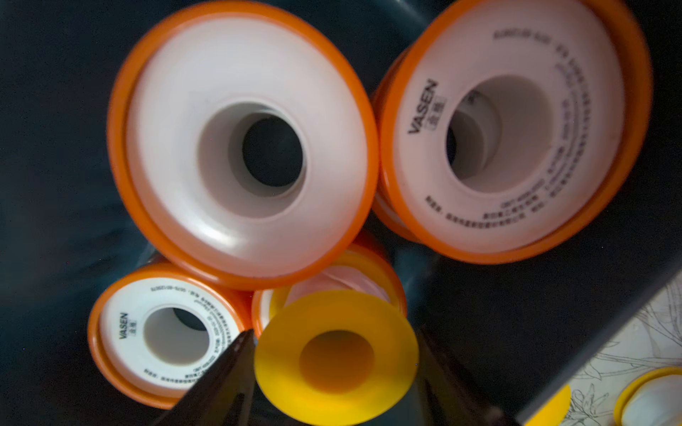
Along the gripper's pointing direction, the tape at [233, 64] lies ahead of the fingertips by 0.006 m.
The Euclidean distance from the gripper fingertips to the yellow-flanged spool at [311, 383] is 0.019 m.
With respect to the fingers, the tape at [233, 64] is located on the left.
